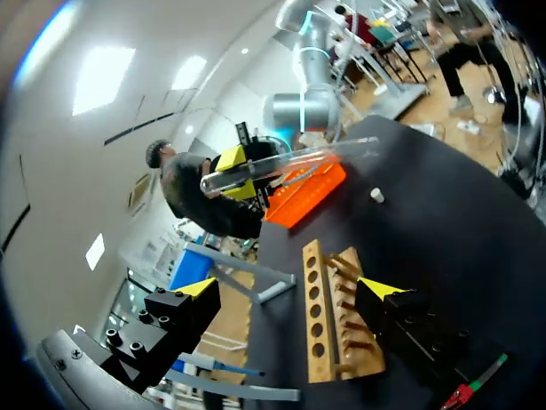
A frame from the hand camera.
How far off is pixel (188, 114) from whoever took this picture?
Pixel (188, 114) sits about 3.50 m away.

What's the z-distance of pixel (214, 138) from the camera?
Estimated at 5.21 m.

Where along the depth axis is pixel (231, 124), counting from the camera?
Roughly 4.95 m.

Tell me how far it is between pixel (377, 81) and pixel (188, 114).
Estimated: 3.98 m.

